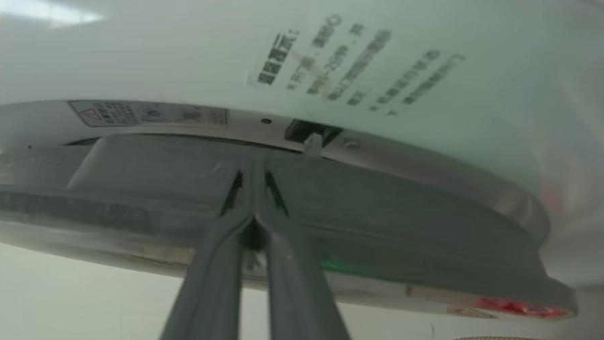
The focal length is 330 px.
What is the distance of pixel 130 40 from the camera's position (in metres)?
0.087

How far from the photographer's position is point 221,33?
0.277 feet

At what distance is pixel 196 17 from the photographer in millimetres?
79

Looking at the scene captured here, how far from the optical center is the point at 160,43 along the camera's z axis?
0.289 ft

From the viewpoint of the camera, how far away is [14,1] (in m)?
0.074

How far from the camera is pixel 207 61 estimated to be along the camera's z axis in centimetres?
9.4
